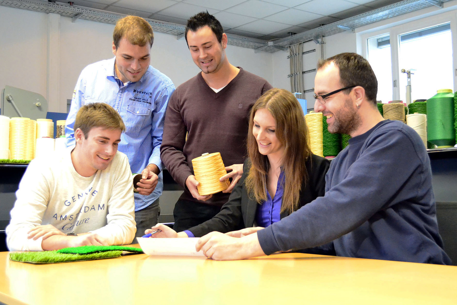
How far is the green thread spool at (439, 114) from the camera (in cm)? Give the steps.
Opposite edges: (439, 89), (441, 147)
Physical span ≈ 36.9 cm
Span in the image = √((441 - 439)² + (147 - 89)²) = 58 px
Focal length ≈ 430 px
Depth = focal length · physical span / span in the image = 430 · 36.9 / 58 = 273.6 cm
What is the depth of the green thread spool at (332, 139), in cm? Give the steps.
Opposite edges: (325, 116), (326, 156)
Physical span ≈ 29.2 cm
Span in the image = √((326 - 325)² + (156 - 116)²) = 40 px
Depth = focal length · physical span / span in the image = 430 · 29.2 / 40 = 313.9 cm
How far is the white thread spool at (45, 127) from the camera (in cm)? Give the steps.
Opposite edges: (44, 118), (44, 137)
Physical span ≈ 13.2 cm
Span in the image = 137 - 118 = 19 px
Depth = focal length · physical span / span in the image = 430 · 13.2 / 19 = 298.7 cm
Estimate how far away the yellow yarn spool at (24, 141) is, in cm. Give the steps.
Opposite edges: (23, 117), (21, 159)
Physical span ≈ 29.1 cm
Span in the image = √((23 - 21)² + (159 - 117)²) = 42 px
Depth = focal length · physical span / span in the image = 430 · 29.1 / 42 = 297.9 cm
